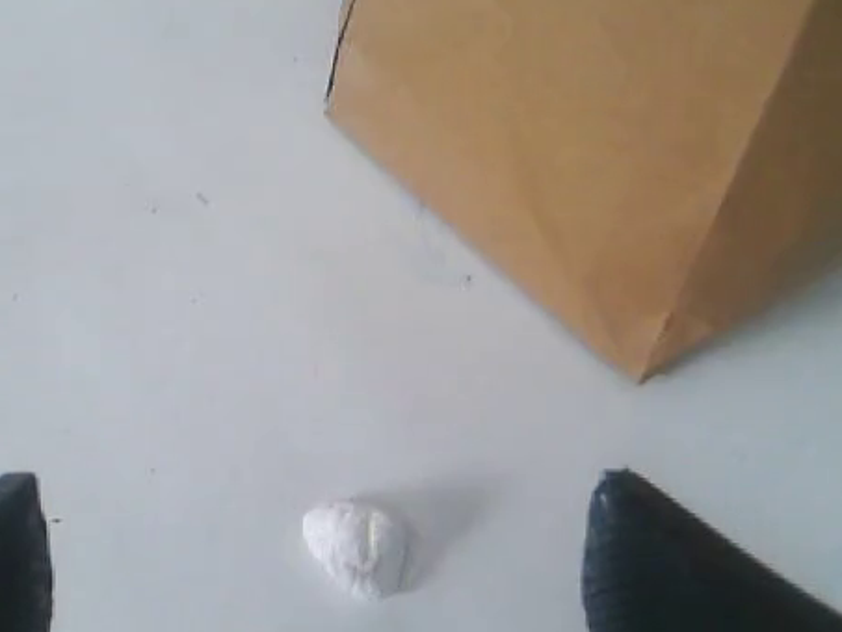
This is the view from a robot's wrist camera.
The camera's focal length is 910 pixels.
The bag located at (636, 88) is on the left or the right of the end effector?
right
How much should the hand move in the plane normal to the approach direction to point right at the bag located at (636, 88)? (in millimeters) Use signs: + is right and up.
(71, 43)
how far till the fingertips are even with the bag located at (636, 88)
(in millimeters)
104
